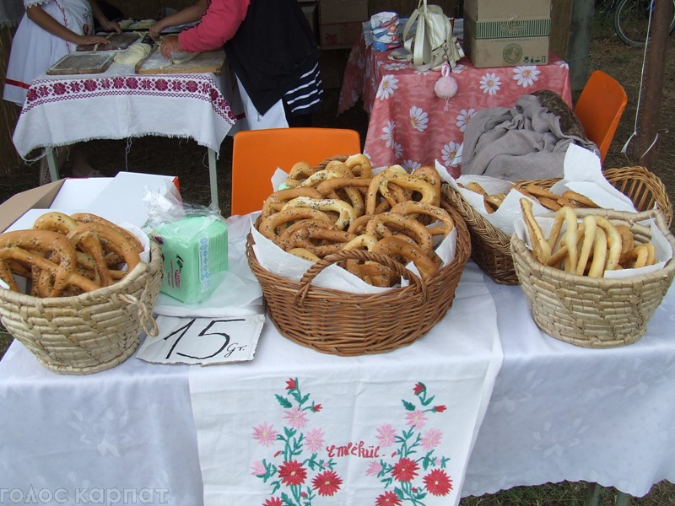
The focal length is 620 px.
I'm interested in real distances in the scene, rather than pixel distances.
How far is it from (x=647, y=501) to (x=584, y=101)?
1.86m

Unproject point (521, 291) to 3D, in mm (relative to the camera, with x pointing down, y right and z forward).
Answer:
(96, 462, 1557)

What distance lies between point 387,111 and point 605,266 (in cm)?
219

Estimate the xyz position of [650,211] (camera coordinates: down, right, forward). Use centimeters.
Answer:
(-10, 73, 144)

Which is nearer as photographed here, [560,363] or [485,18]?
[560,363]

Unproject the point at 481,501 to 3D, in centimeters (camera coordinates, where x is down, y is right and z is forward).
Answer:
(86, 50, 214)

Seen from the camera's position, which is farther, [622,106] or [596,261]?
[622,106]

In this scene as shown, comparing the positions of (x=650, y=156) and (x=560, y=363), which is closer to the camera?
(x=560, y=363)

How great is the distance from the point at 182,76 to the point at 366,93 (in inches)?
49.5

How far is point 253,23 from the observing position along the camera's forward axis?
323 cm

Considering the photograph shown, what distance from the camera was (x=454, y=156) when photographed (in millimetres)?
3506

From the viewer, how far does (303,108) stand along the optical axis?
3.49m

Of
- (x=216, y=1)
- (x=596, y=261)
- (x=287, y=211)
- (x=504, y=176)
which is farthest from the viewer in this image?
(x=216, y=1)

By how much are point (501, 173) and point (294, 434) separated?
5.17 feet

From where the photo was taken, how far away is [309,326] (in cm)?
132

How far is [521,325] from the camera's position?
143cm

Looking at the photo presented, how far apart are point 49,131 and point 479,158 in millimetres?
2314

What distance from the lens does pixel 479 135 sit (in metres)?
2.90

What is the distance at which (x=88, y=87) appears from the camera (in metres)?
3.30

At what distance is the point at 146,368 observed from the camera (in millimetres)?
1323

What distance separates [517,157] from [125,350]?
1.79m

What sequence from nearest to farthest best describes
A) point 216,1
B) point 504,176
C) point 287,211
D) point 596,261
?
point 596,261, point 287,211, point 504,176, point 216,1

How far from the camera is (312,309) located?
1.28 m
